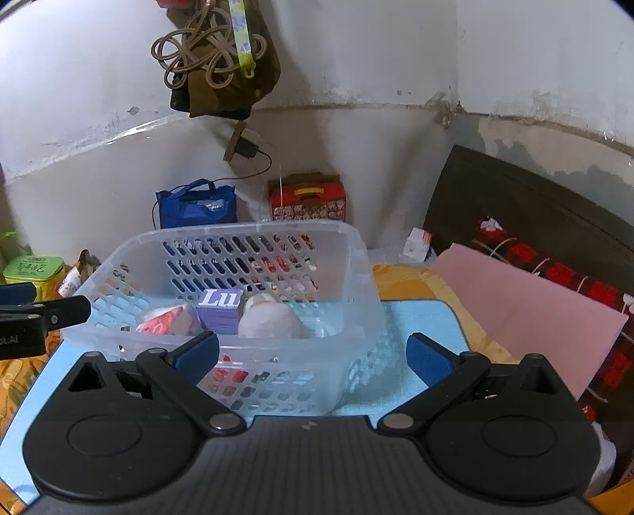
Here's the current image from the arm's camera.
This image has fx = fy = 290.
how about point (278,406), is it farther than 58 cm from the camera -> Nope
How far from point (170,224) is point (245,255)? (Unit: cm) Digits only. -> 56.6
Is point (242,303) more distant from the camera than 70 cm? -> Nope
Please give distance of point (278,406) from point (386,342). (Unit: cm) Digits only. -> 14.6
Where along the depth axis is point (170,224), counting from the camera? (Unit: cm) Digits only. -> 77.0
